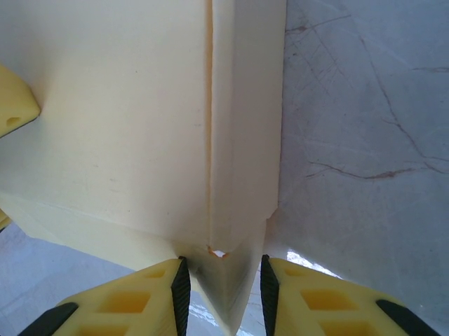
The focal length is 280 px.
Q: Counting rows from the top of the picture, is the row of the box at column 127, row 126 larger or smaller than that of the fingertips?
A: The row number is smaller for the box at column 127, row 126.
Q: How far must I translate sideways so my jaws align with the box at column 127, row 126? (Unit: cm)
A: For the fingers to line up with the box at column 127, row 126, the hand should shift 3.1 cm to the left.
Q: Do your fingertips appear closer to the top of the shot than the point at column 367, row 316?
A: Yes.
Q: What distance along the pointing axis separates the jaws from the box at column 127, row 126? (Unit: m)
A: The approach-axis offset between the TCP and the box at column 127, row 126 is 0.014 m.
